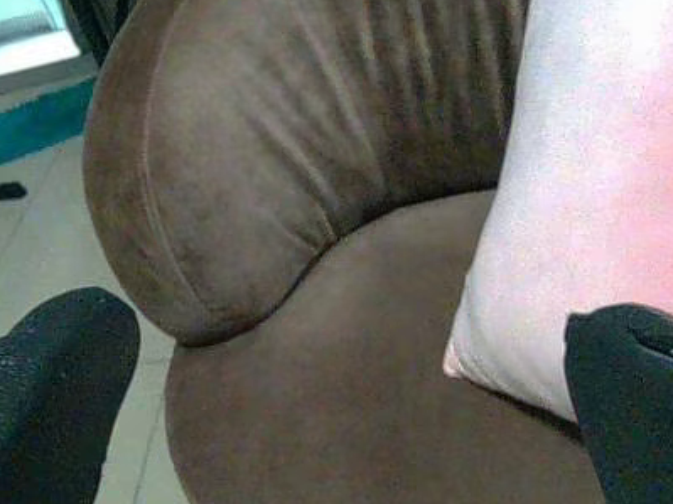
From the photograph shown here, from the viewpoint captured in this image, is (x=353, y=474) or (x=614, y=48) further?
(x=353, y=474)

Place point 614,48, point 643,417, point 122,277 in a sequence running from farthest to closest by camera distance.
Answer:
point 122,277, point 614,48, point 643,417

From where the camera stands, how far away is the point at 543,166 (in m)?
0.498

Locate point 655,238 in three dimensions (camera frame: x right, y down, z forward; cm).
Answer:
(19.2, -0.8, 42.7)

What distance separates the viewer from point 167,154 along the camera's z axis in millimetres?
645

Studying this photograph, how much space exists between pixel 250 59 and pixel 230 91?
4.3 centimetres

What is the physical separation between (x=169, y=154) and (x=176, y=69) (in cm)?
8.6

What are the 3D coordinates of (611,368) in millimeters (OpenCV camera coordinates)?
(36, 15, 92)

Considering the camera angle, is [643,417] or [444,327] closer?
[643,417]

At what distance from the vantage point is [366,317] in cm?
70.1

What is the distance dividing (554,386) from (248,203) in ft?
1.169

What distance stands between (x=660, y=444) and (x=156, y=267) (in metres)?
0.615

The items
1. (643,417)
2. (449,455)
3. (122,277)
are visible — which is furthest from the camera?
(122,277)

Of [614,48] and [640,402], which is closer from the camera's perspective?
[640,402]

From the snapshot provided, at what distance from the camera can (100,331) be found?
86 millimetres

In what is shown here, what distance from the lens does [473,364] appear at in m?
0.570

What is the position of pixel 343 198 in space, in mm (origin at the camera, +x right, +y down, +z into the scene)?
(7, -62, 799)

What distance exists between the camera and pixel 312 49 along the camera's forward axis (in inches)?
28.84

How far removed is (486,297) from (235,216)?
28.0 centimetres

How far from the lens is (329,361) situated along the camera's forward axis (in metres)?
0.668

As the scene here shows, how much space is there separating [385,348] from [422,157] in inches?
10.00

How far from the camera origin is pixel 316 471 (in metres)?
0.587

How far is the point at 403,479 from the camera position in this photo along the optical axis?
0.559 metres
